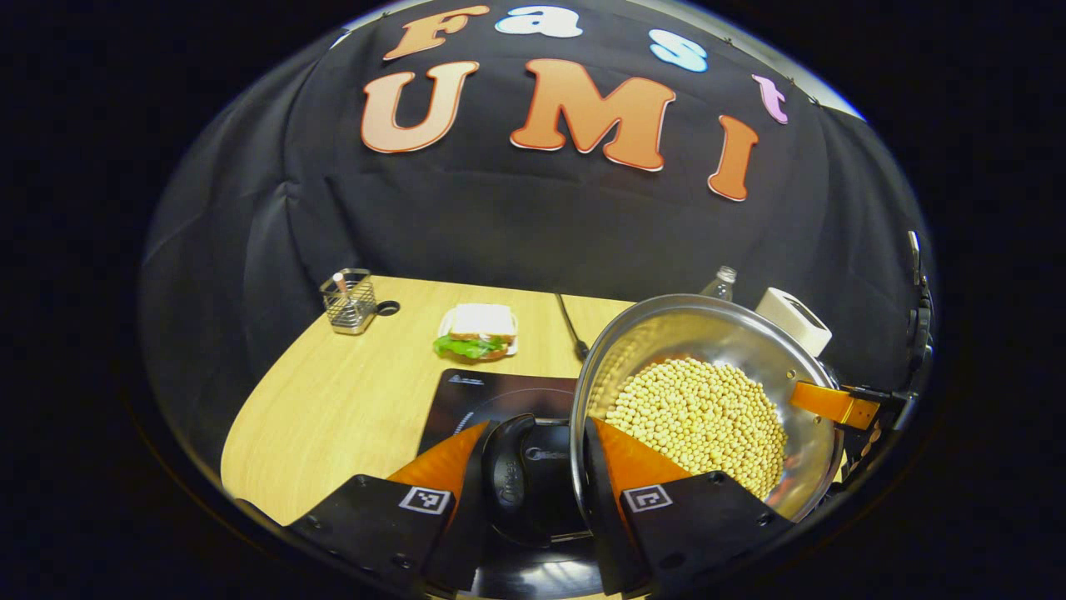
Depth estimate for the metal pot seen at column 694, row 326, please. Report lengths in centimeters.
20.9
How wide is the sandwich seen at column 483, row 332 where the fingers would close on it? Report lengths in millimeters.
108
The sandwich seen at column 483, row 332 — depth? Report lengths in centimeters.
41.1
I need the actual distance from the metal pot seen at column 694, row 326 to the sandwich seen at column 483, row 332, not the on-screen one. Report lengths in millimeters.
302
